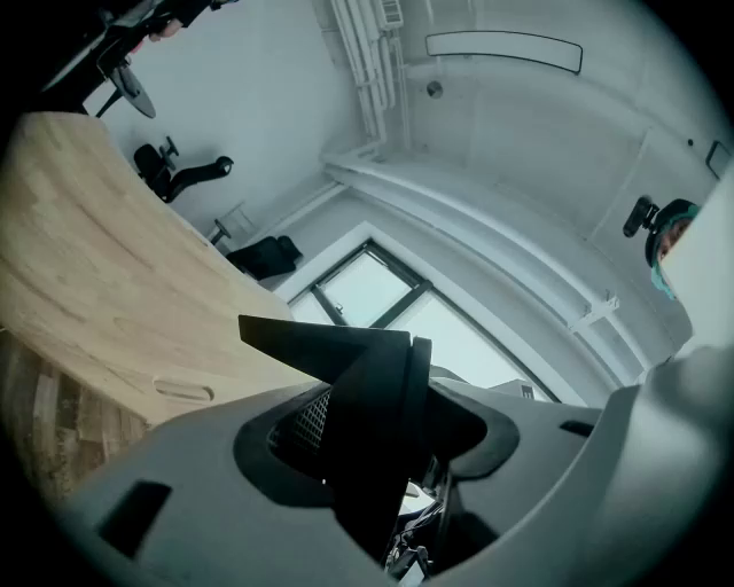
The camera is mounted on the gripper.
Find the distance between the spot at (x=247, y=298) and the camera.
Close to 66.0 cm.
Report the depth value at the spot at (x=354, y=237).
Close to 188.9 cm.
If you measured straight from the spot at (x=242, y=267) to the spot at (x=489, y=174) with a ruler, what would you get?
Close to 267.3 cm.
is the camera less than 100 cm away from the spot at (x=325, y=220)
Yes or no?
No.
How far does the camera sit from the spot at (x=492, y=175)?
I'd estimate 157.2 cm.
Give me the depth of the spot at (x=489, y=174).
It's roughly 159.8 cm from the lens.
